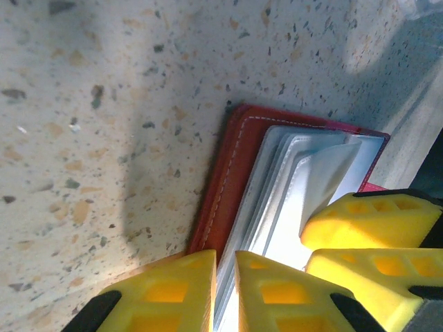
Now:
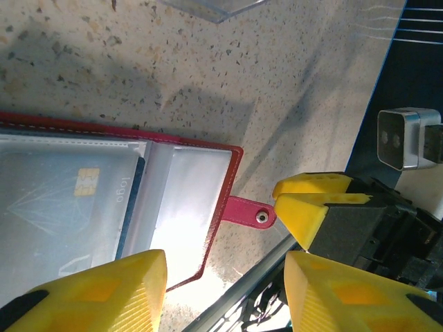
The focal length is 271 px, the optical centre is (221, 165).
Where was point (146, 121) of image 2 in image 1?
[337, 108]
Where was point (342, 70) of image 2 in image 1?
out of view
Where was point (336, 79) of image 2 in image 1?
[437, 95]
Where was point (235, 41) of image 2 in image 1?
[406, 42]
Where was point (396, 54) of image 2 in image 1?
out of view
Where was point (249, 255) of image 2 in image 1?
hidden
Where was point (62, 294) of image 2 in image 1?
on the gripper
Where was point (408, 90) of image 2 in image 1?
out of view
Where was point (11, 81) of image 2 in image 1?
[296, 49]
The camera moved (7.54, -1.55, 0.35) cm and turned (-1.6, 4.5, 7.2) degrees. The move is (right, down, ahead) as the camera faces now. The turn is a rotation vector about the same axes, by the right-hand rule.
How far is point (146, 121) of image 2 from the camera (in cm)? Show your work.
In image 1: (337, 108)
Lens distortion: small
Corrected for the turn = (337, 108) rotated by (1.6, -4.5, -7.2) degrees = (305, 89)
Parallax in x = 305 − 146 = 159 px
Pixels from centre = 305 − 221 = 84 px
Depth = (focal length × move right − pixels from centre × move ahead) ÷ parallax = (271 × 7.54 − 84 × 0.35) ÷ 159 = (2043.34 − 29.4) ÷ 159 = 2013.94 ÷ 159 = 12.7 cm
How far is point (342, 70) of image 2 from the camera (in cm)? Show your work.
In image 1: out of view, so can't triangulate
Estimated depth ≈ 32.8 cm
